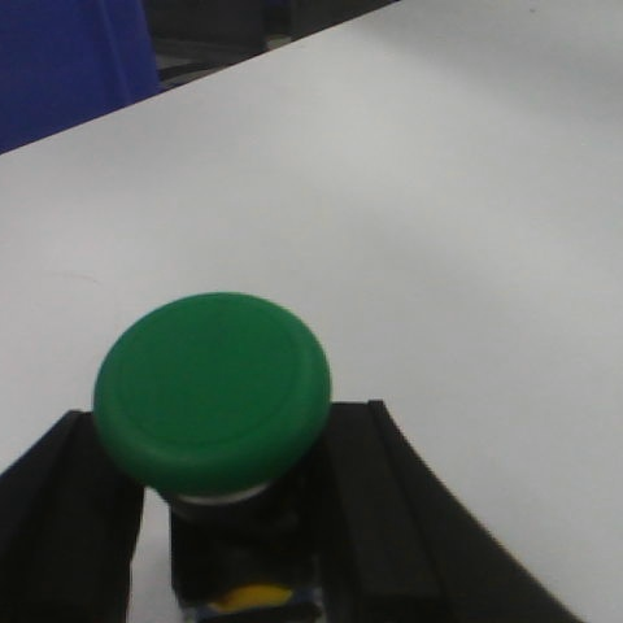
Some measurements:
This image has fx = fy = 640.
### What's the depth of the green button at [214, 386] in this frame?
9.2 cm

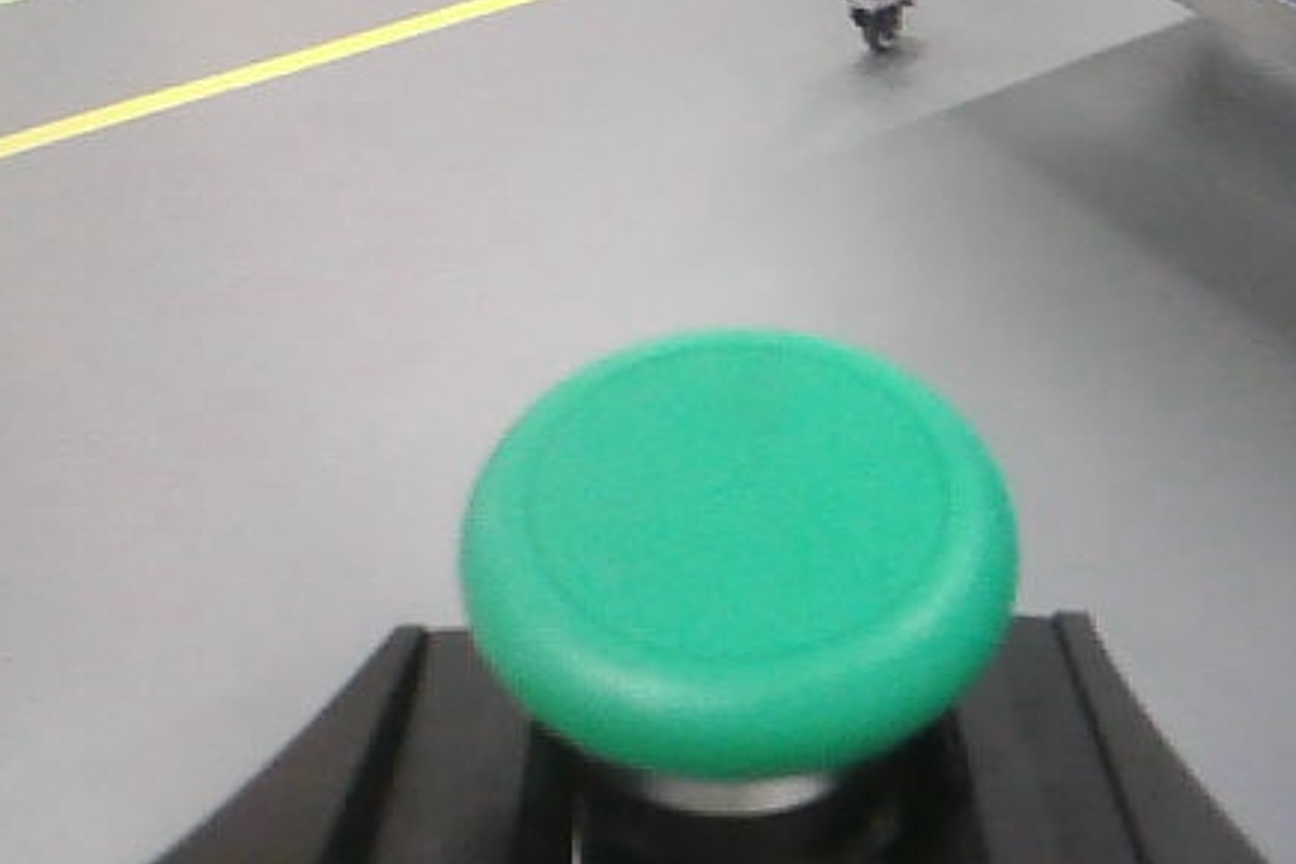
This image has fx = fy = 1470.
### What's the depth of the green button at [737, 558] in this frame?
9.7 cm

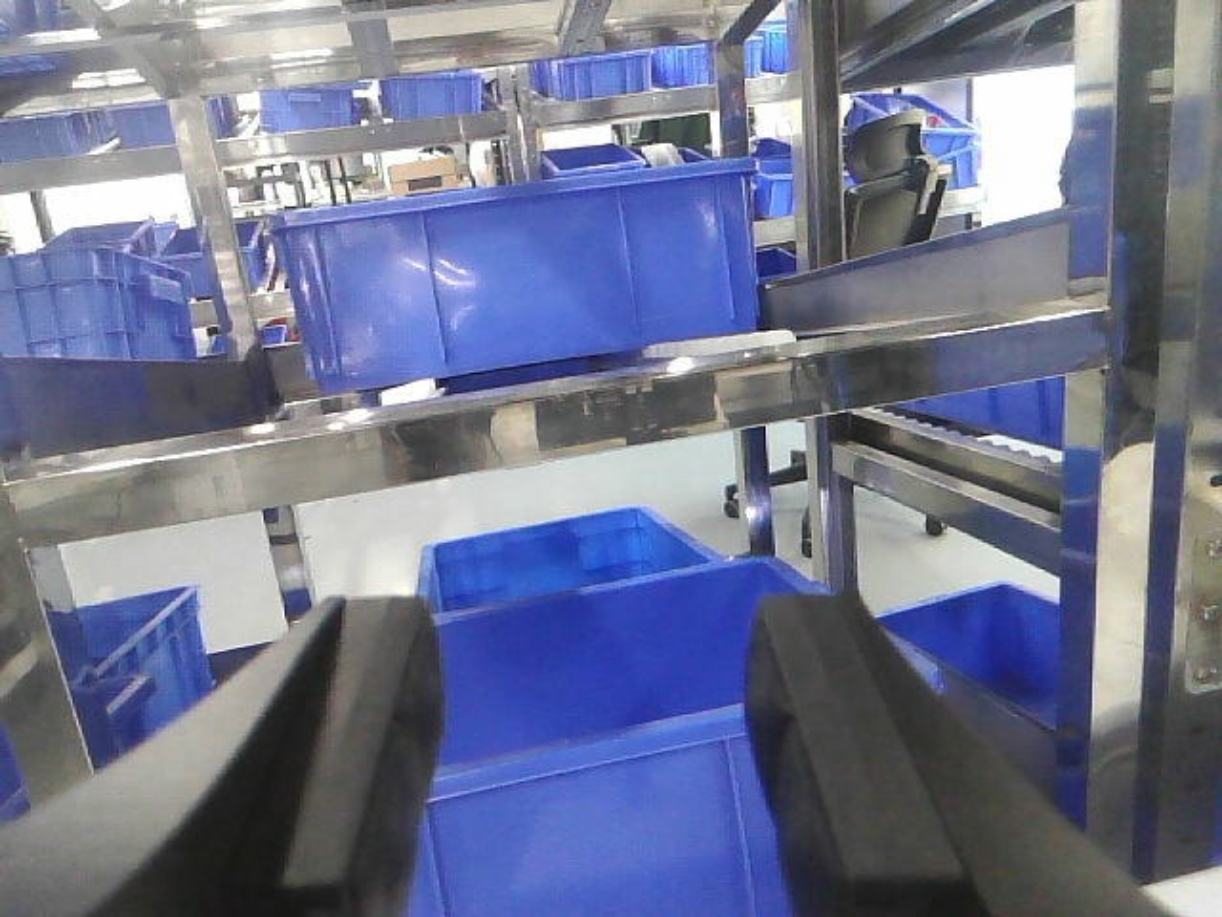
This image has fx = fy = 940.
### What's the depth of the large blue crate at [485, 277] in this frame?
89.5 cm

